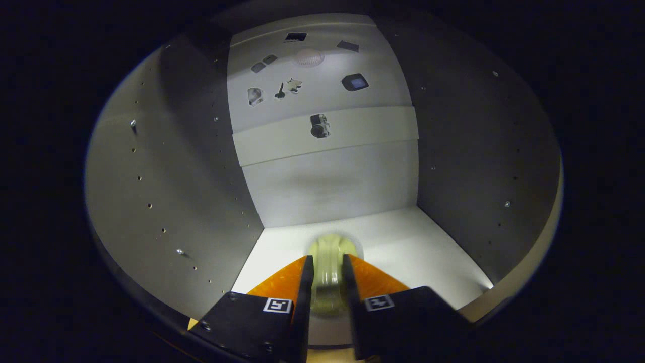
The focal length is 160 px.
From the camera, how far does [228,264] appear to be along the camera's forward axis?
180mm

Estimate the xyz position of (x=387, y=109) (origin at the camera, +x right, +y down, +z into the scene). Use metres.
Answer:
(0.104, -0.154, 0.241)

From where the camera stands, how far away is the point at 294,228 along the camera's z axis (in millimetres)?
317

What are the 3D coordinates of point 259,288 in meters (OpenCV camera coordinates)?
(-0.044, 0.074, 0.081)

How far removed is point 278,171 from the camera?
280 millimetres

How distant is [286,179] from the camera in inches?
11.26

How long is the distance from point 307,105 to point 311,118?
27 millimetres

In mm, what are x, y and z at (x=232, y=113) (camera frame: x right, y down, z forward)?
(-173, -156, 238)

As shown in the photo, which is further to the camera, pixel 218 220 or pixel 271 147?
pixel 271 147

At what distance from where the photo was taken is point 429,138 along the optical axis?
0.224 m

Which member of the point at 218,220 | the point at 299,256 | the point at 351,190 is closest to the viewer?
the point at 218,220

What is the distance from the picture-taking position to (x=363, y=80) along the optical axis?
223 millimetres

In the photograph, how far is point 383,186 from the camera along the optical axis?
295 mm

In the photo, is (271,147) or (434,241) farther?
(271,147)

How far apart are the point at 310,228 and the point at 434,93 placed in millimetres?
344

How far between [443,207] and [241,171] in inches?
14.07

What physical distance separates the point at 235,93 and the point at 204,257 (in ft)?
1.011

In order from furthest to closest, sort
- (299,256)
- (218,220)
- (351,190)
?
(351,190) → (299,256) → (218,220)

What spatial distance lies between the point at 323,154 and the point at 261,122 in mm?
126

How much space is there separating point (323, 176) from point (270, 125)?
0.447 ft

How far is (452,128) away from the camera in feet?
0.517

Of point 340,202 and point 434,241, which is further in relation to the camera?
point 340,202

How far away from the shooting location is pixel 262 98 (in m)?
0.231
